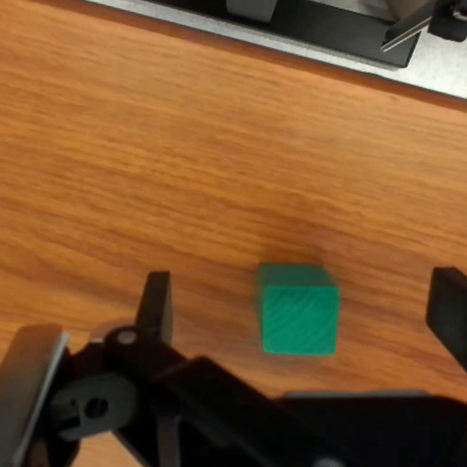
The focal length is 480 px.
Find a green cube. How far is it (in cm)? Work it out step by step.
Pixel: (298, 287)
Edge pixels: (297, 264), (297, 354)
Size in pixels = 354 - 264 = 90 px
Actual size ≈ 3.9 cm
Distance = focal length · actual size / size in pixels = 480 · 3.9 / 90 = 20.8 cm
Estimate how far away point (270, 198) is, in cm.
21.4
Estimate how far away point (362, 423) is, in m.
0.087
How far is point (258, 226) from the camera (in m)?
0.217
